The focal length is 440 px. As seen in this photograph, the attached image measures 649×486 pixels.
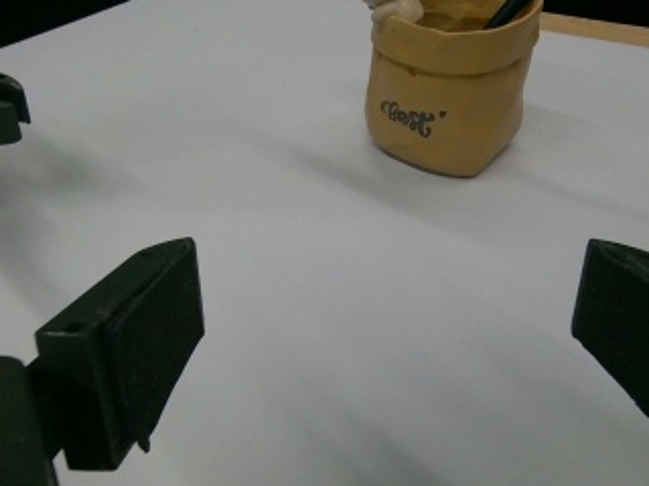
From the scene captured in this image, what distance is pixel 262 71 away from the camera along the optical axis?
0.355m

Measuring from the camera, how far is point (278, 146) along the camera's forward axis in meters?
0.274

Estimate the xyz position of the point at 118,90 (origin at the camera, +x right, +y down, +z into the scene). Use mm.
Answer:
(-164, -123, 361)

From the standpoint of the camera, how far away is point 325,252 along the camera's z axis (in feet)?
0.674

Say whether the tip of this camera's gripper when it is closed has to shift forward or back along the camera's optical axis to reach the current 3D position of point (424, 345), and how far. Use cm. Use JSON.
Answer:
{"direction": "forward", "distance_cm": 5.3}

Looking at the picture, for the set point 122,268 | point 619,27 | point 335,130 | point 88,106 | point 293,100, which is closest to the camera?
point 122,268

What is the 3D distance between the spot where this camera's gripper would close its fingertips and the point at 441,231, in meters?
0.103

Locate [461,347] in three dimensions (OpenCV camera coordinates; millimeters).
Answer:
(51, 39, 162)

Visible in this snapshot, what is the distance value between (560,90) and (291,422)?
0.266 m

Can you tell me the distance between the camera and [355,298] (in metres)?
0.184

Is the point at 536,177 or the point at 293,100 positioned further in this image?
the point at 293,100

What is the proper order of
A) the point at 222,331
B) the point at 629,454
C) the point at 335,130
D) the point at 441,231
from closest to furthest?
the point at 629,454
the point at 222,331
the point at 441,231
the point at 335,130

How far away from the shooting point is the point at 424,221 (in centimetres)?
21.1

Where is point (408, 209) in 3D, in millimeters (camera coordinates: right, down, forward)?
(42, -17, 219)

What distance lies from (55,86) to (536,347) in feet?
1.357

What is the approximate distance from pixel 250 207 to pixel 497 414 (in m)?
0.154

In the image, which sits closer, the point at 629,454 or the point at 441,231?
the point at 629,454

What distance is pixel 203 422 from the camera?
0.512 feet

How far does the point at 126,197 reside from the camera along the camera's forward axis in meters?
0.257

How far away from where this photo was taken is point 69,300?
20.6 cm

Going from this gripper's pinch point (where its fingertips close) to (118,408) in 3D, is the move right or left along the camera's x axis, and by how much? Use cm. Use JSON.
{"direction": "left", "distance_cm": 4.6}

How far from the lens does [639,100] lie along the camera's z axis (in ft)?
0.856

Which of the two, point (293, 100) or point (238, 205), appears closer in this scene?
point (238, 205)

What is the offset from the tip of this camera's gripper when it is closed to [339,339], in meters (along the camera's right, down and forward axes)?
(-0.009, 0.031, 0.060)

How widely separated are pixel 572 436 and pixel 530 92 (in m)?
0.227

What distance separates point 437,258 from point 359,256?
0.035 meters

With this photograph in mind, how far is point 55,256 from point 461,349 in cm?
20.1
